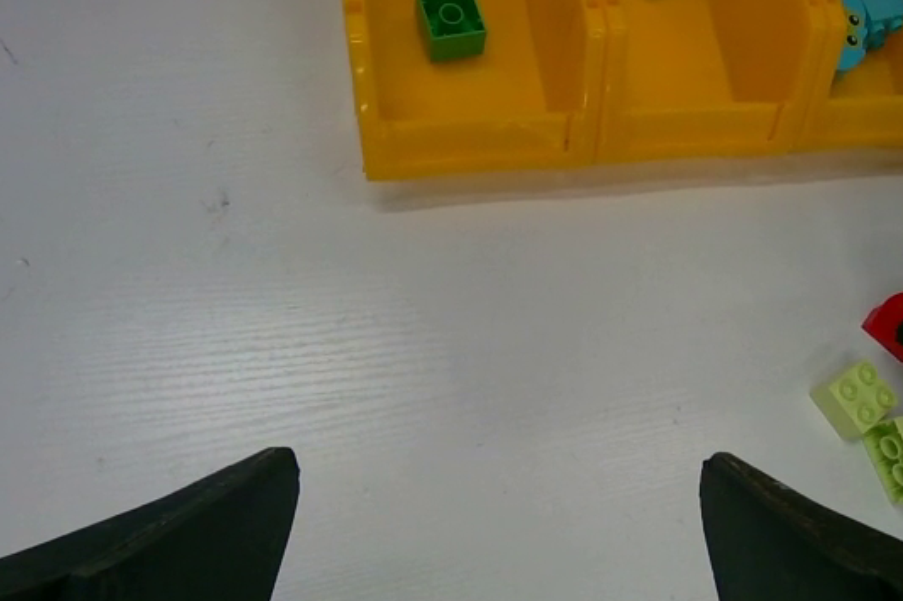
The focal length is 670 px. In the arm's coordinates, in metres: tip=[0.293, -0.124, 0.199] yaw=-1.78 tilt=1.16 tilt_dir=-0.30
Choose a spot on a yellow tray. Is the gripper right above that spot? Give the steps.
Yellow tray: at (595, 73)
Spot straight below the gripper: (432, 520)
Error right in the picture ~ 0.065 m
Error up in the picture ~ 0.208 m
Picture right, in the arm's axes = (cos(yaw), sin(yaw)) = (cos(-1.78), sin(-1.78)) = (-0.208, -0.978)
Picture up, in the arm's axes = (-sin(yaw), cos(yaw)) = (0.978, -0.208)
Move = error right * picture right + error up * picture up = 0.065 * (-0.208, -0.978) + 0.208 * (0.978, -0.208) = (0.190, -0.107) m
Target = tip + move = (0.293, -0.124) + (0.190, -0.107) = (0.483, -0.231) m
Distance to move = sqrt(0.190**2 + (-0.107)**2) = 0.218 m
Lined up (within 0.02 m)? 0.218 >= 0.02, so no
